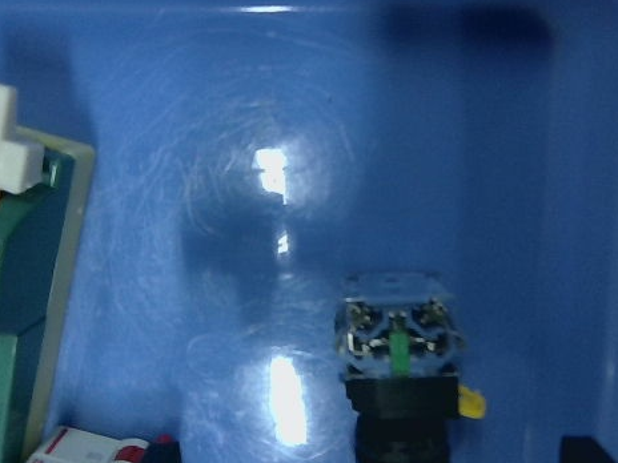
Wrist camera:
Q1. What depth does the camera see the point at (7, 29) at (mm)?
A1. Depth: 160 mm.

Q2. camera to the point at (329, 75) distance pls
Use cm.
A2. About 16.0 cm.

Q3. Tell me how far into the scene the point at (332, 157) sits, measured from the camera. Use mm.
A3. I'd estimate 165 mm.

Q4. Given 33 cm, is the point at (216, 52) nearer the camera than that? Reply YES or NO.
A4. YES.

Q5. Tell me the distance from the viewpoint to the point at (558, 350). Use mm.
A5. Looks like 175 mm.

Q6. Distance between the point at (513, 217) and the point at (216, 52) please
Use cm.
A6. approx 9.0 cm

